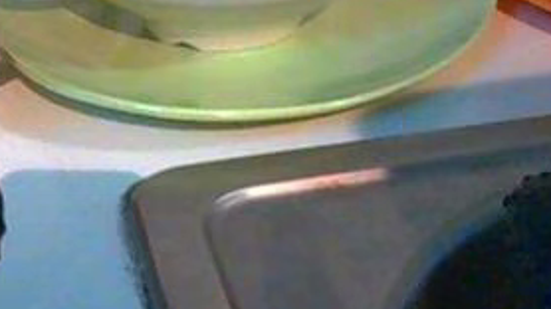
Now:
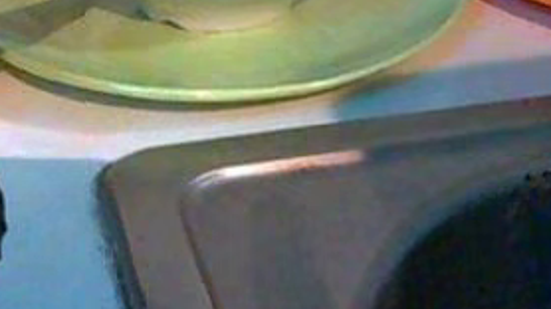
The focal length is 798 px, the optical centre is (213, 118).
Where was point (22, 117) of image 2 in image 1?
[50, 136]
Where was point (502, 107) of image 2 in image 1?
[527, 124]
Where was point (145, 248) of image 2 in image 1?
[171, 267]
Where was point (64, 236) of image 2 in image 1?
[91, 255]
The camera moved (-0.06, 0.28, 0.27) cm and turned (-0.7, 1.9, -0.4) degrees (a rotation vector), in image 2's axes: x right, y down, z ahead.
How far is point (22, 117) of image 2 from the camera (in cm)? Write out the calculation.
Match in image 1: (50, 136)
Lens distortion: small
Corrected for the turn = (50, 136) rotated by (0.7, -1.9, 0.4) degrees = (22, 125)
Shift in y = 125 − 117 = 8 px, too small to triangulate
Estimated depth ≈ 27.7 cm
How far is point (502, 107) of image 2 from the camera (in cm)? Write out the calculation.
Match in image 1: (527, 124)
Lens distortion: small
Corrected for the turn = (527, 124) rotated by (0.7, -1.9, 0.4) degrees = (497, 116)
Shift in y = 116 − 107 = 9 px, too small to triangulate
Estimated depth ≈ 27.6 cm
